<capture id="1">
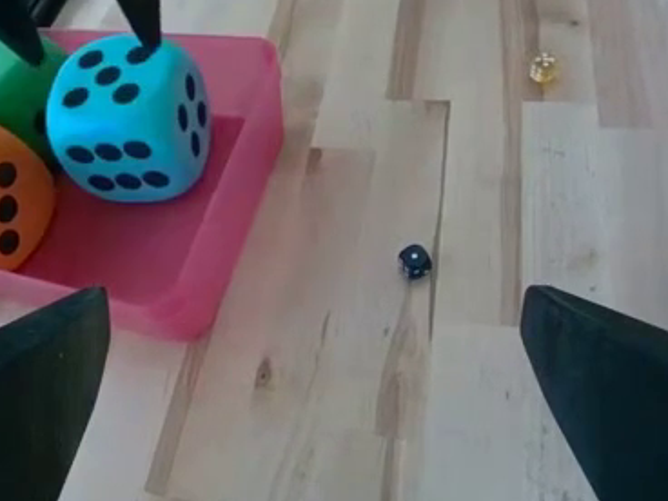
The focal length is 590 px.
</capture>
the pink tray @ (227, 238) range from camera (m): 0.334
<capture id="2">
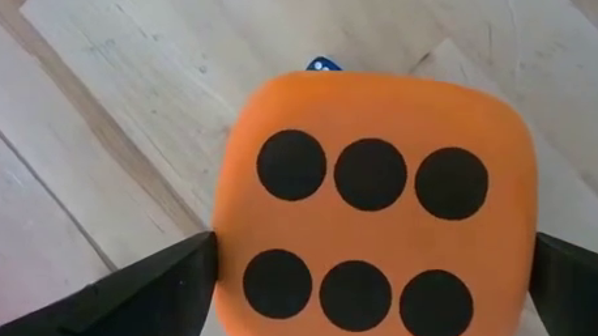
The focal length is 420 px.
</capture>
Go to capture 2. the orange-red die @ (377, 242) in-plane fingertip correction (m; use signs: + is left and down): [0.000, -0.006]
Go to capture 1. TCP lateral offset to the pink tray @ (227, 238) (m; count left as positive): 0.033
